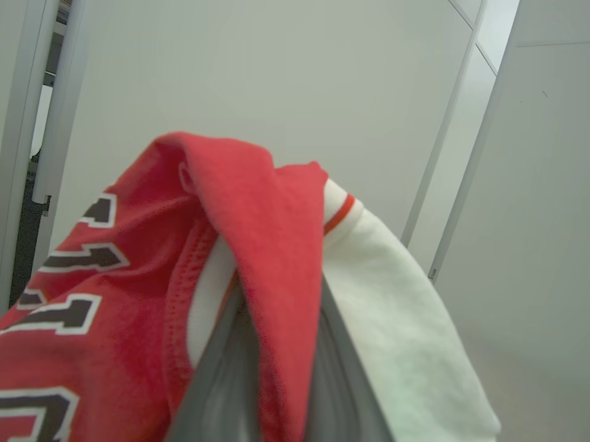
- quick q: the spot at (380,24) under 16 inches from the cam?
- No.
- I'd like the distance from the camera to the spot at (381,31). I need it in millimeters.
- 731 millimeters.
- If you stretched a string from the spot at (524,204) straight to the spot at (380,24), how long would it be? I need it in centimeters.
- 58.5 centimeters.
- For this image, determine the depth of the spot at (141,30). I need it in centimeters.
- 43.7 centimeters.
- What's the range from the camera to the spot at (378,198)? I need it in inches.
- 38.3 inches.
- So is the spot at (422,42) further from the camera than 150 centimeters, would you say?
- No.
